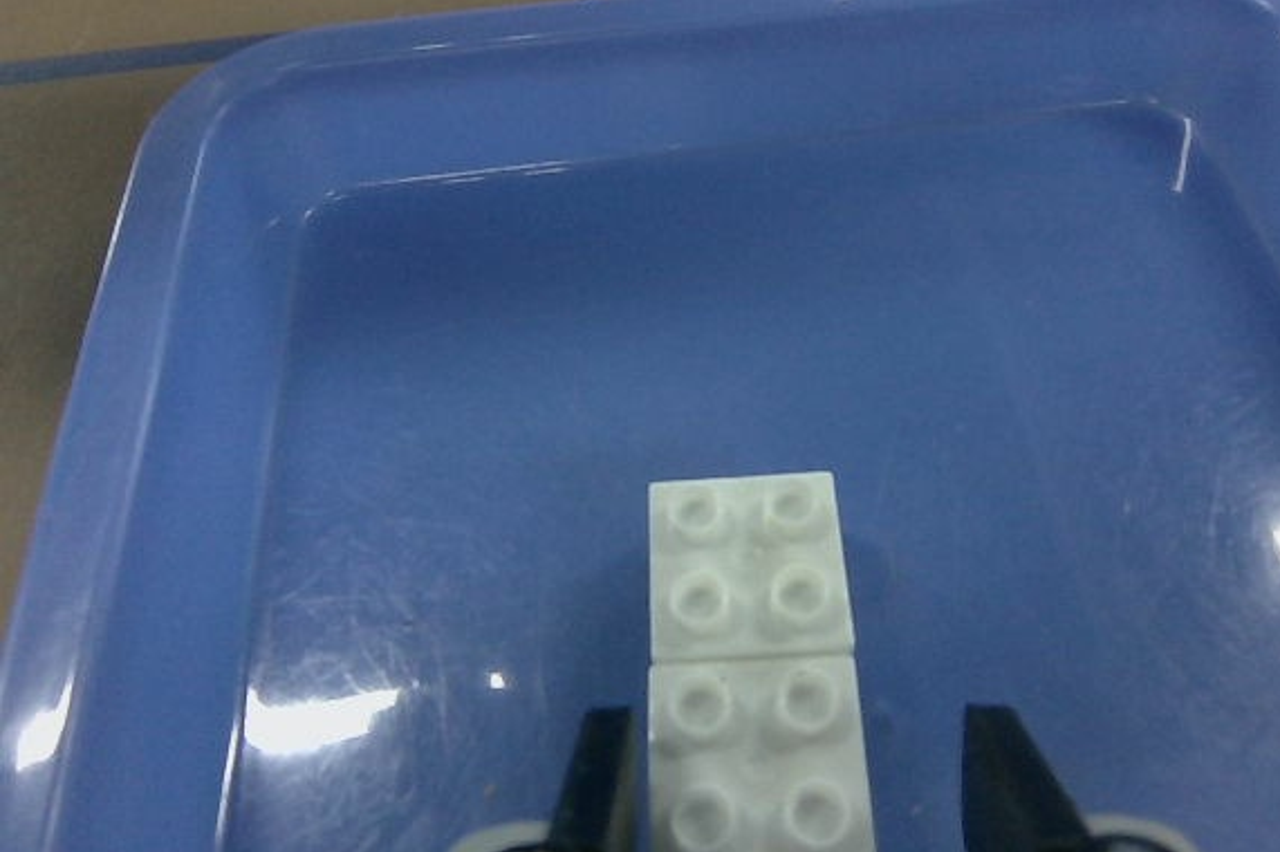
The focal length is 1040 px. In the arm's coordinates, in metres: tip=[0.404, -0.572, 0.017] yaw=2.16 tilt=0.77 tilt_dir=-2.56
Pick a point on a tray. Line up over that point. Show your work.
Tray: at (451, 415)
Where the gripper would land: (798, 765)
Error right in the image ≈ -0.066 m
Error up in the image ≈ 0.077 m
Image right, in the arm's axes = (cos(yaw), sin(yaw)) = (cos(2.16), sin(2.16)) = (-0.556, 0.831)
Image up, in the arm's axes = (-sin(yaw), cos(yaw)) = (-0.831, -0.556)
Move = error right · image right + error up · image up = -0.066 · (-0.556, 0.831) + 0.077 · (-0.831, -0.556) = (-0.027, -0.098) m
Goal = tip + move = (0.404, -0.572) + (-0.027, -0.098) = (0.377, -0.670) m
Distance to move = √((-0.027)² + (-0.098)²) = 0.102 m
Lined up already (within 0.02 m)? 0.102 ≥ 0.02, so no
